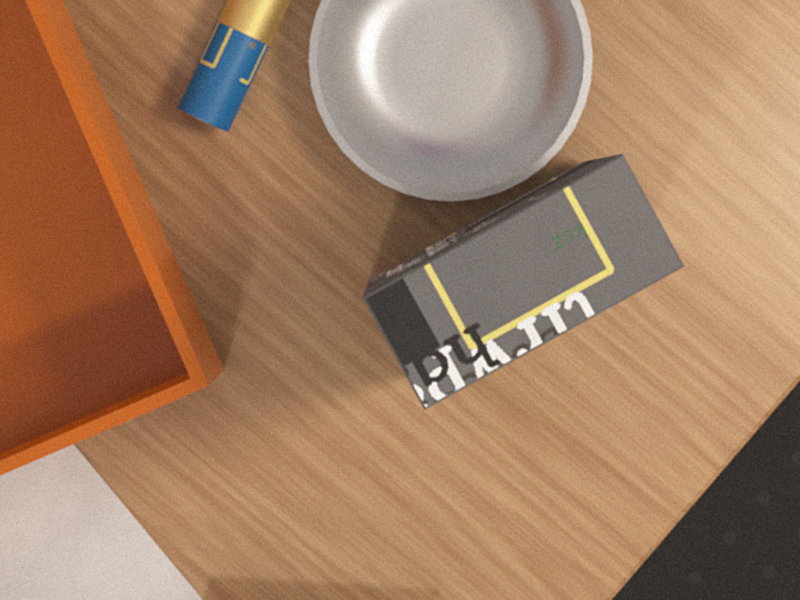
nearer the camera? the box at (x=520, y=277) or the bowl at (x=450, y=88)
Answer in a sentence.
Out of the box at (x=520, y=277) and the bowl at (x=450, y=88), closest to the camera is the box.
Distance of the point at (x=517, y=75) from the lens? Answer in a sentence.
In camera coordinates, the point at (x=517, y=75) has a depth of 904mm.
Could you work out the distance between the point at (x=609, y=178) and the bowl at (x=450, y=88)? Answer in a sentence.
Between the point at (x=609, y=178) and the bowl at (x=450, y=88), the distance is 168mm.
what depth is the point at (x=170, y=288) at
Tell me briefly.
Measured from the camera, the point at (x=170, y=288) is 849mm away.
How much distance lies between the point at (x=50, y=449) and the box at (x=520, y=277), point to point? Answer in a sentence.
The estimated distance from the box at (x=520, y=277) to the point at (x=50, y=449) is 190mm.
